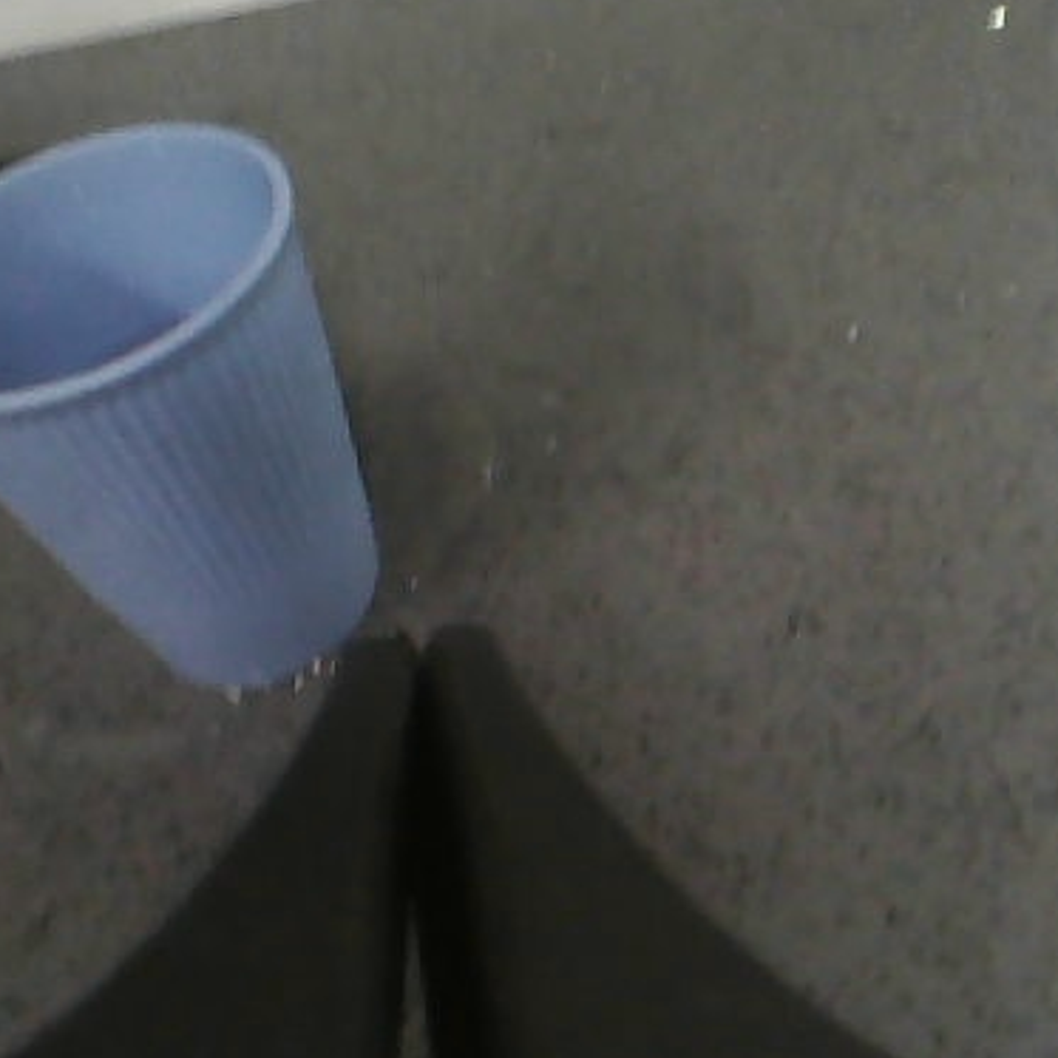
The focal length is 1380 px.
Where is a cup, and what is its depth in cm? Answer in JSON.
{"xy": [100, 330], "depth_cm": 30.1}
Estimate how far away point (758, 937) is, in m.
0.24
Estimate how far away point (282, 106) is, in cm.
48.7
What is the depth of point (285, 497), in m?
0.27
